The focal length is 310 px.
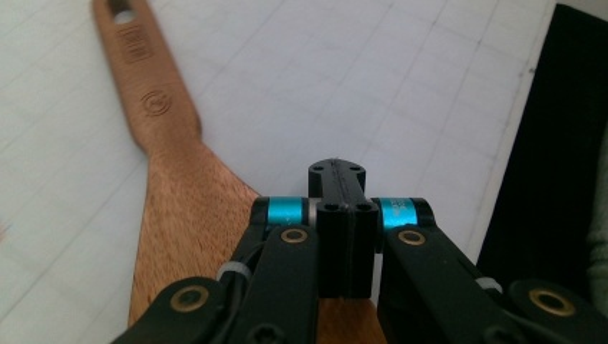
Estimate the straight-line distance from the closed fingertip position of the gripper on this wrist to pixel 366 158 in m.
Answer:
0.021

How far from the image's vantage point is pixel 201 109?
5.04 inches

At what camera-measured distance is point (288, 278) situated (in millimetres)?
55

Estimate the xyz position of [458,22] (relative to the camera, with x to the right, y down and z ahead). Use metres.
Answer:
(0.078, -0.076, 0.156)

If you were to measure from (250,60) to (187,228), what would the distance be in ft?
0.258

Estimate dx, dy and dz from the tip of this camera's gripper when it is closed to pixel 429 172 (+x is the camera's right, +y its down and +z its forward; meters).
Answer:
(0.039, -0.007, 0.007)

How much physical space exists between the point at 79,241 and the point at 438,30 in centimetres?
17.7

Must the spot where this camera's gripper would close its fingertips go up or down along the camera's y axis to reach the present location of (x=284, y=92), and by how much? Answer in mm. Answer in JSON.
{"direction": "up", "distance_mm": 42}

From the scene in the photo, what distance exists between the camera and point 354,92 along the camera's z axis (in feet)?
0.443

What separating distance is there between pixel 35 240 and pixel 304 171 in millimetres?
95

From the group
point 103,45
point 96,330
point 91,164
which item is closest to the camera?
point 96,330

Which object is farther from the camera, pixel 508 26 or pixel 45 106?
pixel 508 26

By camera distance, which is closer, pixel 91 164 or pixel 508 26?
pixel 91 164

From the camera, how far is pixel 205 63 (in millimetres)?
138

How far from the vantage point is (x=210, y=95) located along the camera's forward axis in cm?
13.1

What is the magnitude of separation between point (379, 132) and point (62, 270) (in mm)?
123

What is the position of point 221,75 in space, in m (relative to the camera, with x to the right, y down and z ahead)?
(-0.036, -0.042, 0.136)

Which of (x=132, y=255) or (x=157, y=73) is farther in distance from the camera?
(x=157, y=73)

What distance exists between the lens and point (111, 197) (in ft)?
0.365

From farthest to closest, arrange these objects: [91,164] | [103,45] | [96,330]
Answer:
[103,45], [91,164], [96,330]

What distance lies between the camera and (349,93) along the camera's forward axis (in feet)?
0.441

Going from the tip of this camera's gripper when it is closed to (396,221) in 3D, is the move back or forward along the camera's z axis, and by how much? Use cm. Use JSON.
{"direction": "back", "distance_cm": 3.7}

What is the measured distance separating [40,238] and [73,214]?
1.2 cm

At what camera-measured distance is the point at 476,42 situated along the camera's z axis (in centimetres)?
15.1

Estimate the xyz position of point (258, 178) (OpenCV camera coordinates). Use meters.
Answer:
(-0.017, 0.002, 0.117)

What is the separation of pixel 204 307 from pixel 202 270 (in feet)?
0.133

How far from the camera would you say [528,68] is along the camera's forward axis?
145mm
